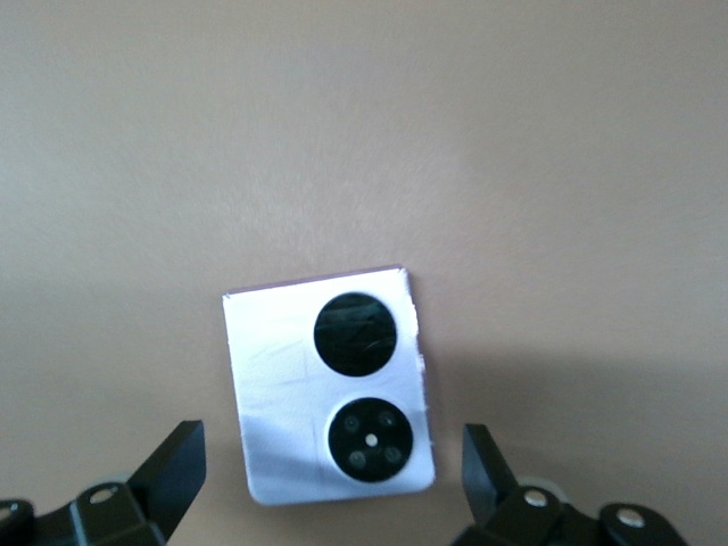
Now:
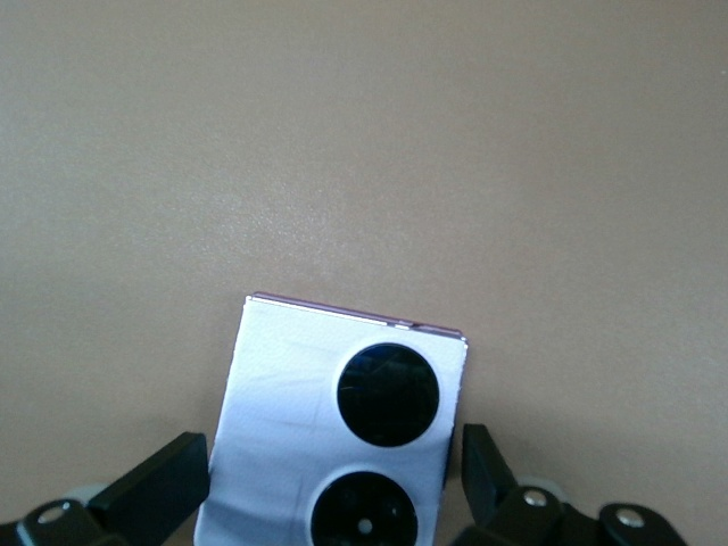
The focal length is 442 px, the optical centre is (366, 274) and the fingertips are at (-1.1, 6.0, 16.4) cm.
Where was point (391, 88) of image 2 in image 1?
[341, 80]
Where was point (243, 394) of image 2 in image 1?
[246, 372]
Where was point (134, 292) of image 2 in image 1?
[160, 297]
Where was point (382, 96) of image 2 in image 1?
[334, 89]
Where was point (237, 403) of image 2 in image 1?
[244, 380]
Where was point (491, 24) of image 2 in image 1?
[424, 0]
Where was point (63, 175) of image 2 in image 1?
[83, 209]
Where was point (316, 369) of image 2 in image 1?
[294, 333]
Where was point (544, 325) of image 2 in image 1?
[509, 273]
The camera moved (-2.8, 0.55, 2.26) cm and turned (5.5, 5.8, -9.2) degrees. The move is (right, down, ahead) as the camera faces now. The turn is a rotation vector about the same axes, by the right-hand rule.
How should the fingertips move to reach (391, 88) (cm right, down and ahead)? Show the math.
Match in image 1: (341, 80)
Lens distortion: small
Without the rotation = (341, 80) rotated by (-5.5, -5.8, 9.2) degrees = (325, 122)
Shift in x = 325 - 391 = -66 px
Pixels from centre = 325 - 366 = -41 px
Depth = (focal length · move right - pixels from centre · move ahead) / shift = (442 · (-2.8) - (-41) · 2.26) / (-66) = (-1237.6 - (-92.66)) / (-66) = -1144.94 / (-66) = 17.3 cm
Right of the camera = (x - centre x) · depth / focal length = (391 - 366) · 17.3 / 442 = 1.0 cm
Down from the camera = (y - centre y) · depth / focal length = (88 - 274) · 17.3 / 442 = -7.3 cm
Offset = (right, down, depth) - fingertips = (1.0, -7.3, 17.3) - (-1.1, 6.0, 16.4) = (2.1, -13.3, 0.9) cm
Between the fingers? no
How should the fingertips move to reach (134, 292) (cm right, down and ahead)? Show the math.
Match in image 1: (160, 297)
Lens distortion: small
Without the rotation = (160, 297) rotated by (-5.5, -5.8, 9.2) degrees = (97, 303)
Shift in x = 97 - 134 = -37 px
Pixels from centre = 97 - 366 = -269 px
Depth = (focal length · move right - pixels from centre · move ahead) / shift = (442 · (-2.8) - (-269) · 2.26) / (-37) = (-1237.6 - (-607.94)) / (-37) = -629.66 / (-37) = 17.0 cm
Right of the camera = (x - centre x) · depth / focal length = (134 - 366) · 17.0 / 442 = -8.9 cm
Down from the camera = (y - centre y) · depth / focal length = (292 - 274) · 17.0 / 442 = 0.7 cm
Offset = (right, down, depth) - fingertips = (-8.9, 0.7, 17.0) - (-1.1, 6.0, 16.4) = (-7.8, -5.3, 0.6) cm
Between the fingers? no
